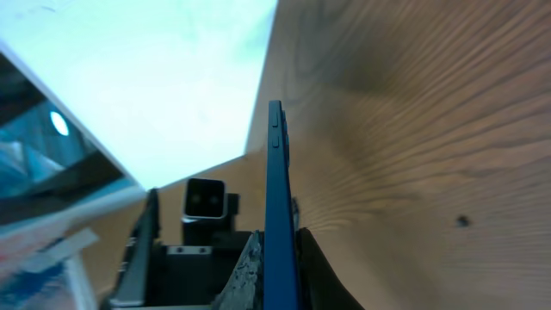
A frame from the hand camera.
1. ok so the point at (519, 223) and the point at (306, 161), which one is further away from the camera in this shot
the point at (306, 161)
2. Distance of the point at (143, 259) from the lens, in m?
~0.184 m
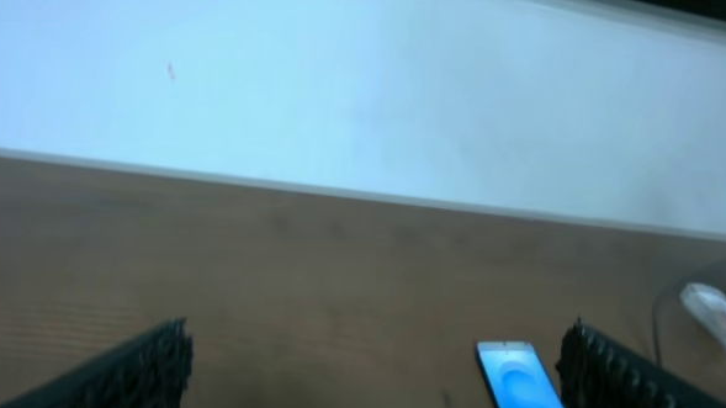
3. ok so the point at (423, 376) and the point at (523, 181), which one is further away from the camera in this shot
the point at (523, 181)
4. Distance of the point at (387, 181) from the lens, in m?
~0.711 m
